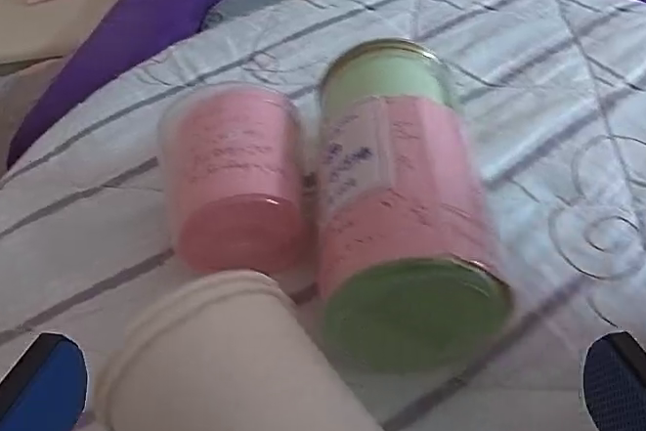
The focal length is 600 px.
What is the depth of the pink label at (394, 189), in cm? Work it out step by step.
True size ≈ 5.7 cm
Endpoints: (319, 201), (477, 178)
Apparent size = sqrt((477 - 319)^2 + (201 - 178)^2) = 160 px
Depth = focal length * true size / apparent size = 600 * 5.7 / 160 = 21.4 cm
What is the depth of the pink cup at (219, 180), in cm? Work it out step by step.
True size ≈ 5.5 cm
Endpoints: (168, 184), (302, 176)
Apparent size = sqrt((302 - 168)^2 + (184 - 176)^2) = 134 px
Depth = focal length * true size / apparent size = 600 * 5.5 / 134 = 24.6 cm
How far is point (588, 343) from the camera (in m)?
0.21
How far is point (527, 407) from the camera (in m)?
0.19
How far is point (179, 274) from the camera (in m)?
0.26
